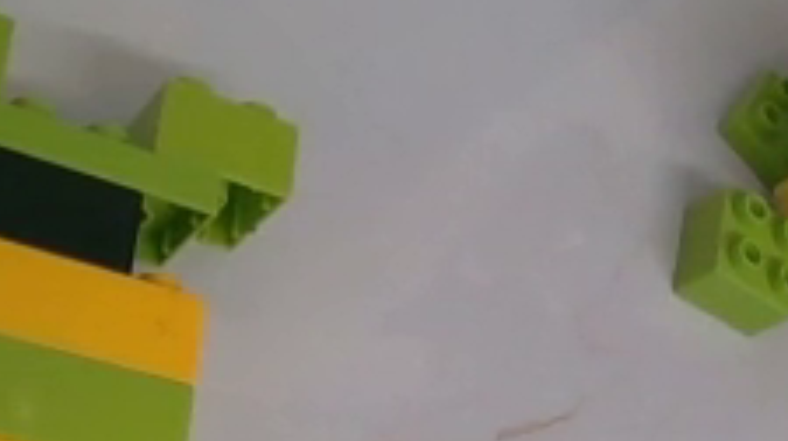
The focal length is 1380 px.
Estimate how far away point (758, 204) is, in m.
0.401
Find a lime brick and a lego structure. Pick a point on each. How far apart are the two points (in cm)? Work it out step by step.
Lime brick: at (744, 250), depth ≈ 39.2 cm
Lego structure: at (22, 355), depth ≈ 24.8 cm
Gap in the image plane ≈ 16.0 cm
Depth gap = 39.2 - 24.8 = 14.4 cm
Distance = sqrt(gap in the image plane^2 + depth gap^2) = sqrt(16.0^2 + 14.4^2) = 21.5 cm
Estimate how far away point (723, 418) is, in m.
0.393
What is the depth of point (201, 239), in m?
0.311
